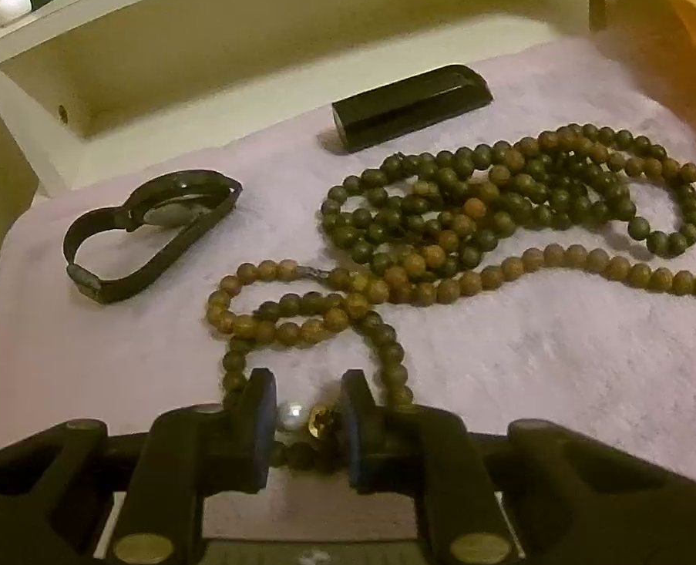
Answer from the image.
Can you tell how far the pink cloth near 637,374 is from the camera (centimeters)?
14.9 cm
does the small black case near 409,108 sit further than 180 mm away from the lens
yes
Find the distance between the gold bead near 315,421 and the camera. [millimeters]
160 mm
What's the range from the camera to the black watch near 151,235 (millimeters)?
235 mm
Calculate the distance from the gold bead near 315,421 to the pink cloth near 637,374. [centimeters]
9.3 cm
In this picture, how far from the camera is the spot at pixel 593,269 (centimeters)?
17.5 cm
